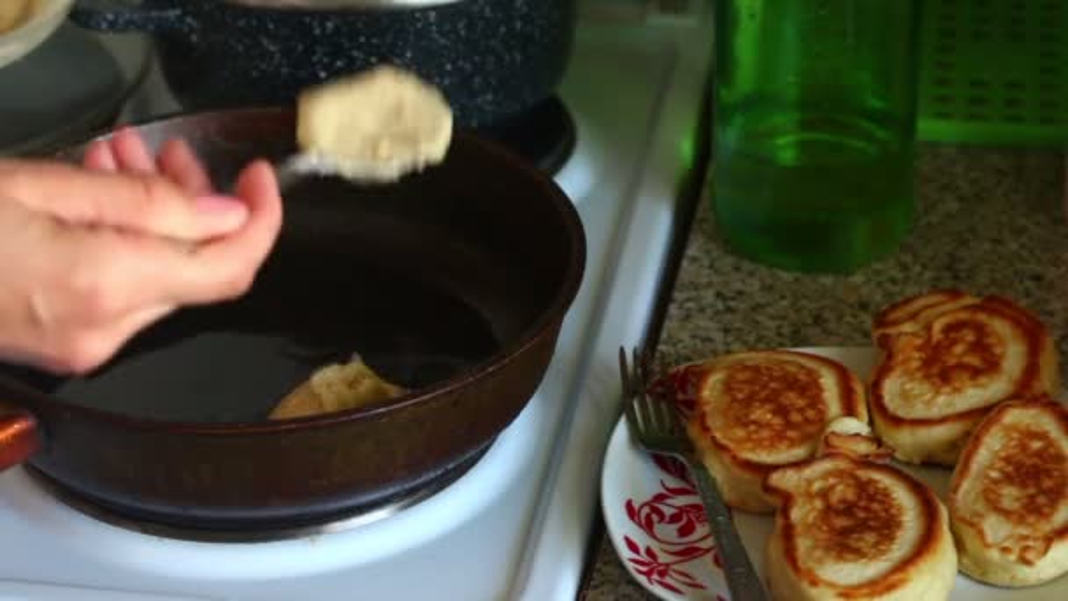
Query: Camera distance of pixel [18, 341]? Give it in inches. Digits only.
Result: 34.0
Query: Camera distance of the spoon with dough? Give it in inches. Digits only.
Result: 38.7
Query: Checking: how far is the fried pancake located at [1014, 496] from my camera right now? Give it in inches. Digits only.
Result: 35.5
